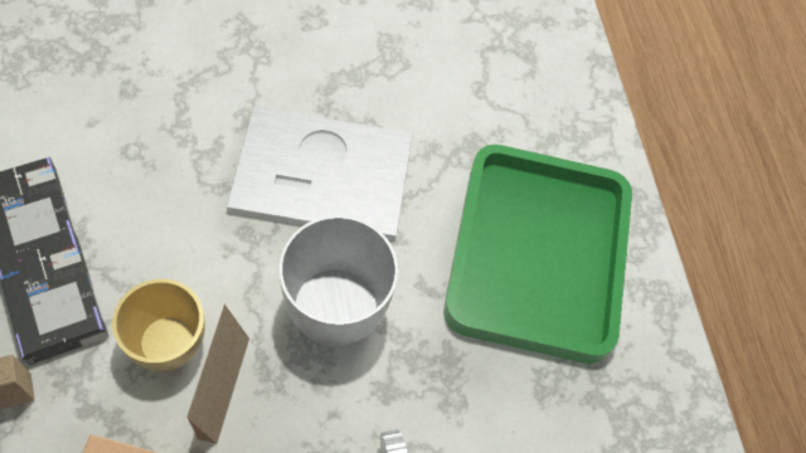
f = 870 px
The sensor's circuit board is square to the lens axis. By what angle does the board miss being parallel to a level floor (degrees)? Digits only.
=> 27
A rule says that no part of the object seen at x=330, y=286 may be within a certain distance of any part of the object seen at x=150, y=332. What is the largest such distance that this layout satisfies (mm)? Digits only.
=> 47
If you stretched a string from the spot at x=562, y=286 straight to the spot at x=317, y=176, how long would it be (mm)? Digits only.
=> 182
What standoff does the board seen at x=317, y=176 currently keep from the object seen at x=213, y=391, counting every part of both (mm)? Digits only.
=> 84
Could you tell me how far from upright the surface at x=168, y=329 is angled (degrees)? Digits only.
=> 90
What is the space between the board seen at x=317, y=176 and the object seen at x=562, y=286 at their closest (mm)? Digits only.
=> 41
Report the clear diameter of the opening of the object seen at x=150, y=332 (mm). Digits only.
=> 47
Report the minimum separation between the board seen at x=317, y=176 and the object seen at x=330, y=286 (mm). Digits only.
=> 25
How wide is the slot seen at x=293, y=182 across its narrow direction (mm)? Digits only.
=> 8
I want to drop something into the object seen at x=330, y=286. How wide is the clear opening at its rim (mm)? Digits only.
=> 66
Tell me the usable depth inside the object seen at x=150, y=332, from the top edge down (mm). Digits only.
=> 38
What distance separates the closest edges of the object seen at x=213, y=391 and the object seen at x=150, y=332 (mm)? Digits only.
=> 10
